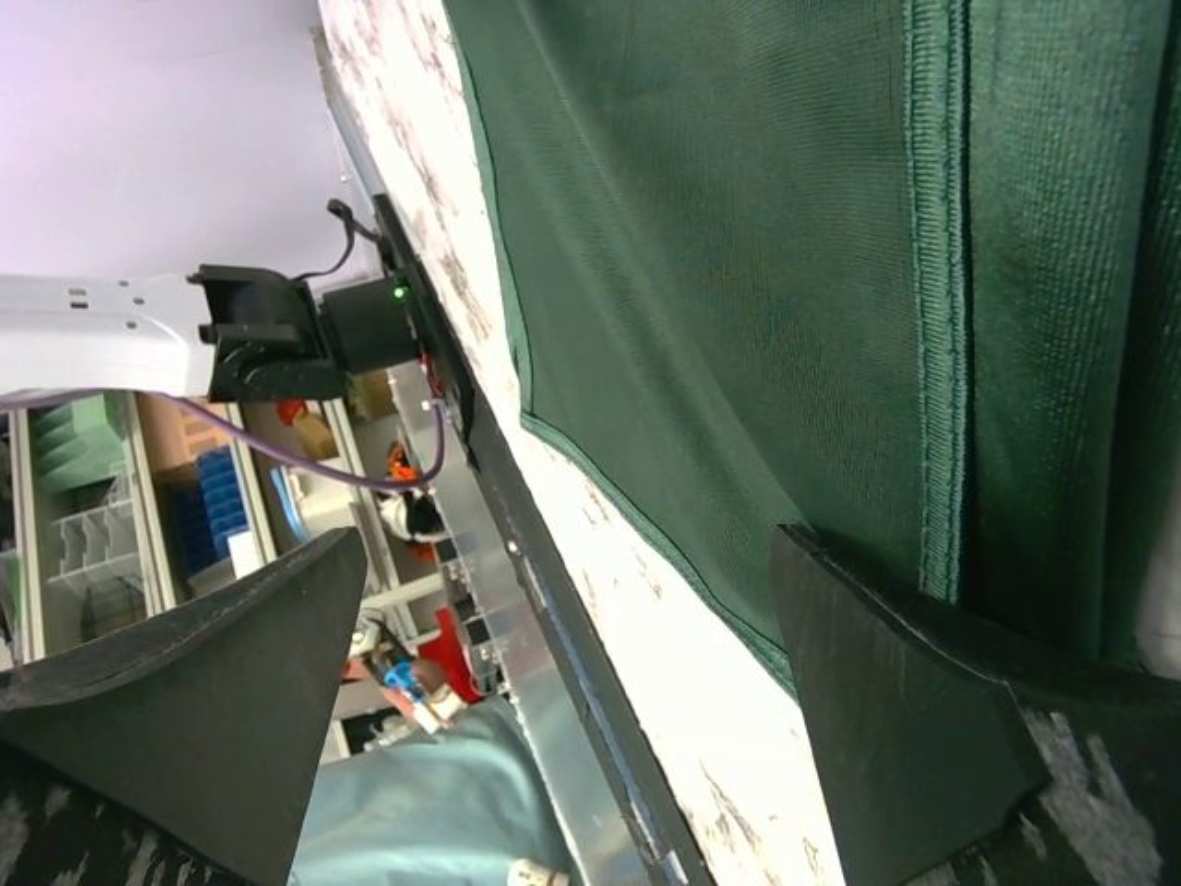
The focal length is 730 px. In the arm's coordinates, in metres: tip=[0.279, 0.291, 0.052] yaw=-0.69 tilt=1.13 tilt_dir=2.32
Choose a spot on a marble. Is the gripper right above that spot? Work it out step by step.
Marble: at (727, 737)
Where the gripper would land: (730, 480)
Gap right in the image ≈ 0.012 m
Gap up in the image ≈ -0.109 m
Image right, in the arm's axes = (cos(yaw), sin(yaw)) = (cos(-0.69), sin(-0.69)) = (0.771, -0.637)
Image up, in the arm's axes = (-sin(yaw), cos(yaw)) = (0.637, 0.771)
Move = gap right * image right + gap up * image up = 0.012 * (0.771, -0.637) + (-0.109) * (0.637, 0.771) = (-0.060, -0.092) m
New position = tip + move = (0.279, 0.291) + (-0.060, -0.092) = (0.219, 0.199) m
Length of the move = sqrt((-0.060)^2 + (-0.092)^2) = 0.110 m
Lined up (within 0.02 m)? 0.110 >= 0.02, so no
